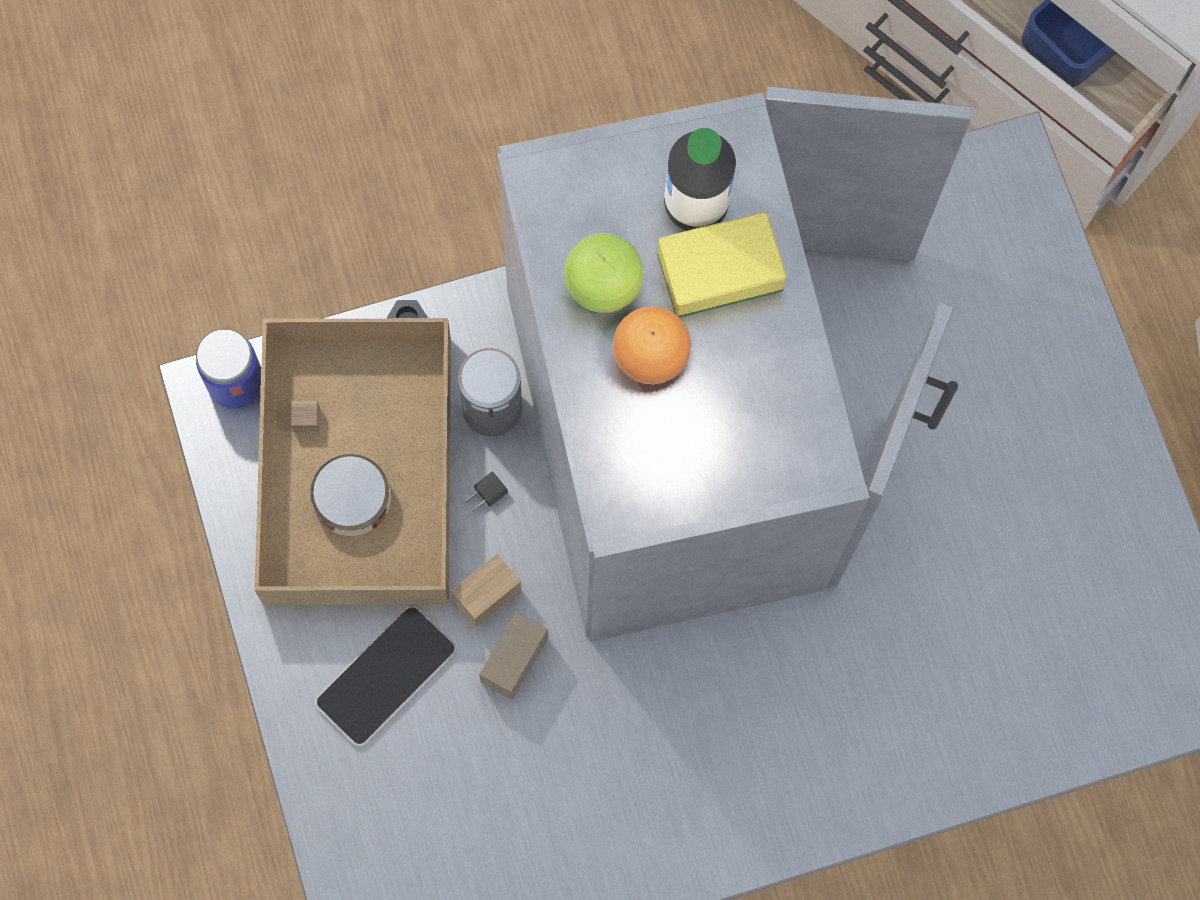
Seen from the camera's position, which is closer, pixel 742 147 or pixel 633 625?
pixel 742 147

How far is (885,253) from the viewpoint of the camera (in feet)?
9.012

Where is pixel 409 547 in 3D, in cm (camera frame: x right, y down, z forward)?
(-20.7, 10.6, 266.6)

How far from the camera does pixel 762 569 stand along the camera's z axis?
2.477 metres

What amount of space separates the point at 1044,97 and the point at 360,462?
1.233m

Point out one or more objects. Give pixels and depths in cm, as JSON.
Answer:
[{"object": "can", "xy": [490, 392], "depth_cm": 259.0}, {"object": "sponge", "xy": [721, 264], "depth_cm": 228.7}]

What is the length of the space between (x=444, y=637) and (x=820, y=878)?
1.011m

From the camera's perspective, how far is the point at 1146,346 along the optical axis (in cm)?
364.8

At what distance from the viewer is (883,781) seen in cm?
260.9

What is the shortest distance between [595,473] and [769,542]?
0.654 feet

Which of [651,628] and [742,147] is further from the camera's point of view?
[651,628]

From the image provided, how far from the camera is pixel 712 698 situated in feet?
8.629

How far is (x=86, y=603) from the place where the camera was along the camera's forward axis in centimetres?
352.4

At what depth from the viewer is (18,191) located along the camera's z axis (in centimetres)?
368.9

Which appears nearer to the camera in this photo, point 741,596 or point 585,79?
point 741,596

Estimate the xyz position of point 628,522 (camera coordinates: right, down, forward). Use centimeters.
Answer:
(2.6, 6.7, 226.1)

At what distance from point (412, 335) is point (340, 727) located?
0.437 metres

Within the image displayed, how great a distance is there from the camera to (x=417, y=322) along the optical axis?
8.730 feet
